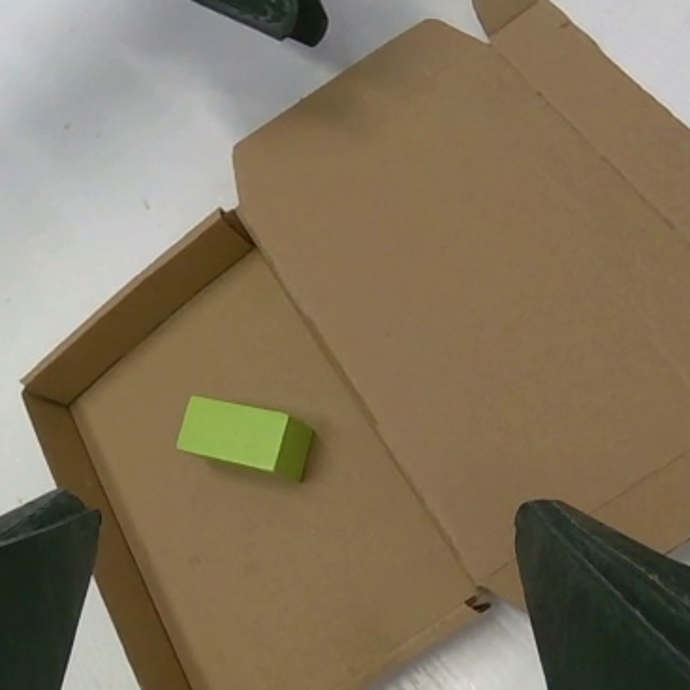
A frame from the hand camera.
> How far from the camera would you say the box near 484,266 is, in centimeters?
28.2
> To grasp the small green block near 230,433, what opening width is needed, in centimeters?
2.4
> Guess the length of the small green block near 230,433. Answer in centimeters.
5.4
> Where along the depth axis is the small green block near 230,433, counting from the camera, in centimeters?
30.6
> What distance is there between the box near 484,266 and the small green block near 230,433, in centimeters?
12.1
